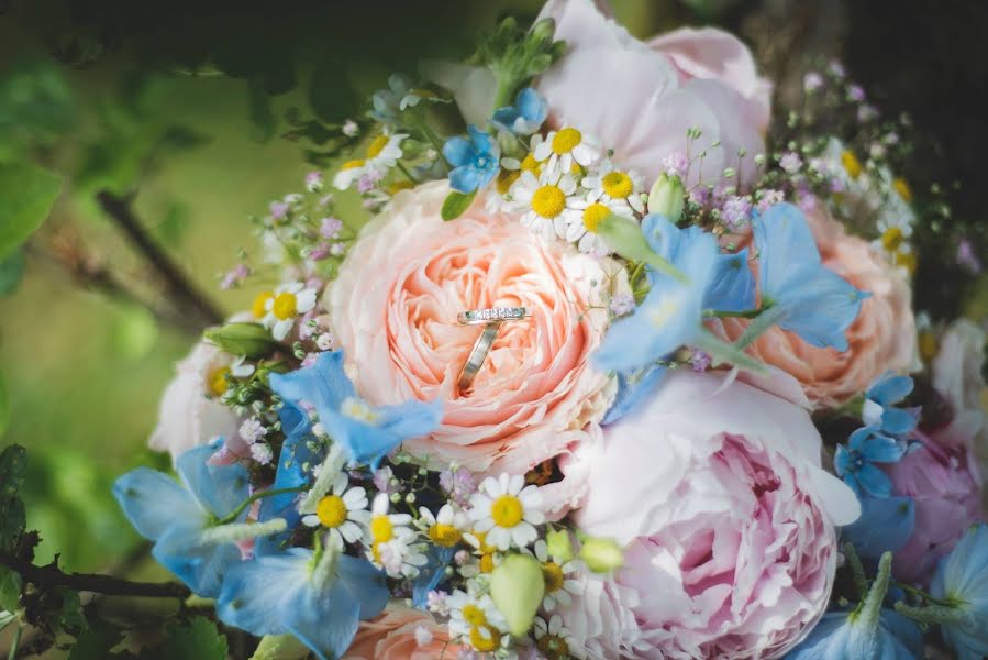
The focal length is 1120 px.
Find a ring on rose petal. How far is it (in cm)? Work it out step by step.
Location: (492, 315)
Endpoints: (456, 318), (531, 312)
Size in pixels = sqrt((531 - 456)^2 + (318 - 312)^2) = 75 px
Actual size ≈ 2.0 cm
Depth = focal length * actual size / size in pixels = 1120 * 2.0 / 75 = 29.9 cm
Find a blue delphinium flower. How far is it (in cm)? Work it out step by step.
Location: (352, 410)
Endpoints: (270, 375), (424, 435)
Size in pixels = sqrt((424 - 270)^2 + (435 - 375)^2) = 165 px
Actual size ≈ 3.9 cm
Depth = focal length * actual size / size in pixels = 1120 * 3.9 / 165 = 26.5 cm
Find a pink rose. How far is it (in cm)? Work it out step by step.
Location: (435, 348)
Endpoints: (363, 233), (589, 433)
Size in pixels = sqrt((589 - 363)^2 + (433 - 233)^2) = 302 px
Actual size ≈ 8.1 cm
Depth = focal length * actual size / size in pixels = 1120 * 8.1 / 302 = 30.0 cm
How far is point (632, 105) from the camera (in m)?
0.32
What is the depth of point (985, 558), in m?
0.31
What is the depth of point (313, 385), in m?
0.27
